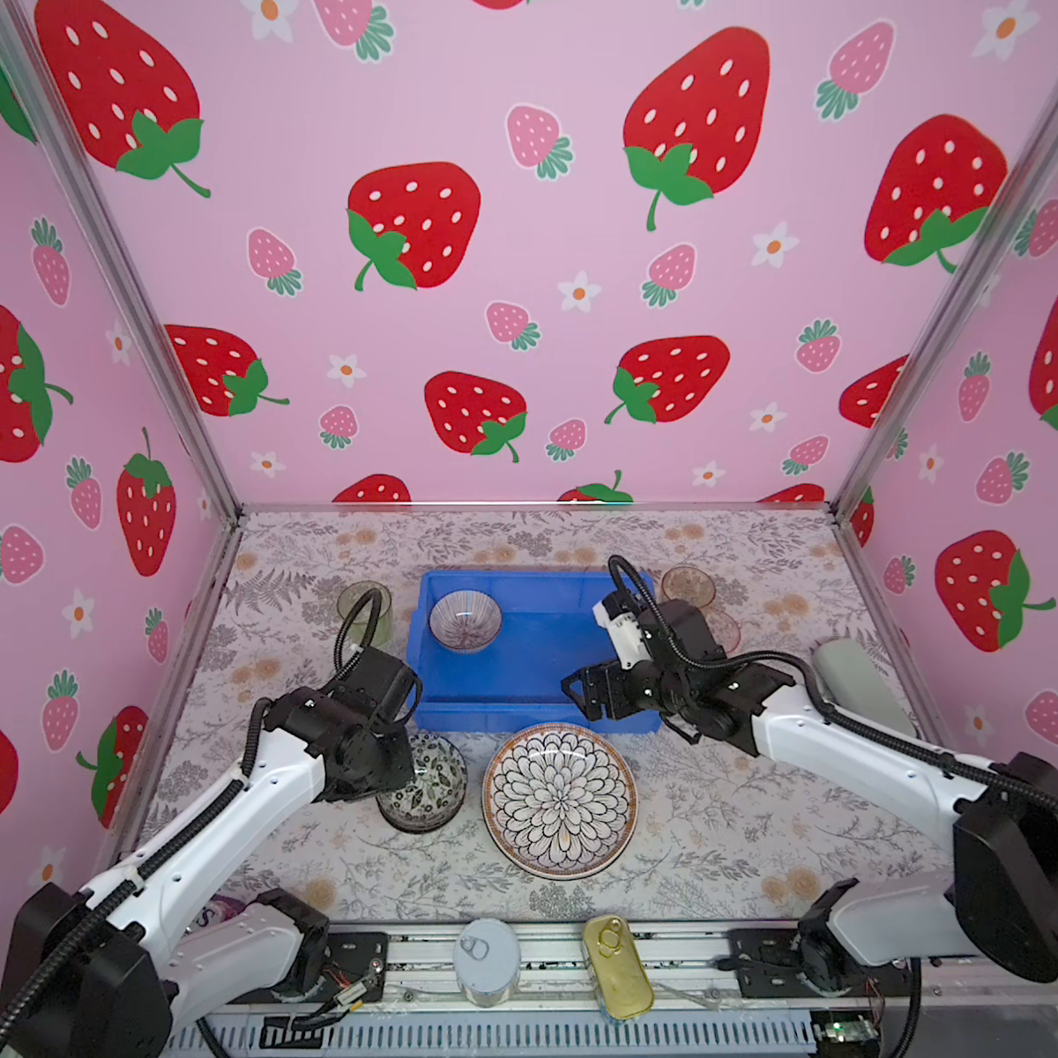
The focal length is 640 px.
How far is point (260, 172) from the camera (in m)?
0.827
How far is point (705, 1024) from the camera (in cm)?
72.1
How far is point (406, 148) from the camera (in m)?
0.812
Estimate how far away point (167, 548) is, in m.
1.063
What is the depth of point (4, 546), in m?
0.715
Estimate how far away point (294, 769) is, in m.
0.526
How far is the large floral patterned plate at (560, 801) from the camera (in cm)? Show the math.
Physical size ≈ 20.9 cm
Opposite edges: (504, 857), (616, 745)
Apparent size = √((616 − 504)² + (857 − 745)²) = 158 px
Distance = focal length × physical size / apparent size = 640 × 20.9 / 158 = 84.7 cm
